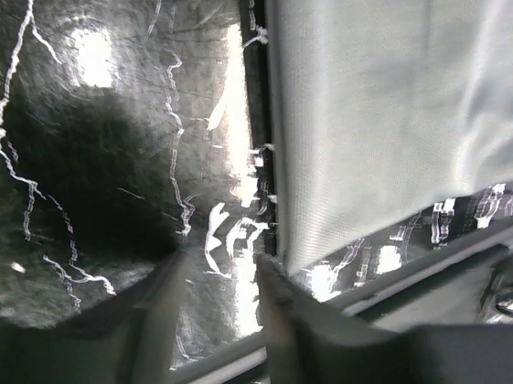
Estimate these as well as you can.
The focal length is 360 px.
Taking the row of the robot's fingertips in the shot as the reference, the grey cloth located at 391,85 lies above it.
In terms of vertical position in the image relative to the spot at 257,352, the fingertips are further up.
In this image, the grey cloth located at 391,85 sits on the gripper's right.
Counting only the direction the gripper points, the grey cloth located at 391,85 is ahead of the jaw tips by 3.1 inches.
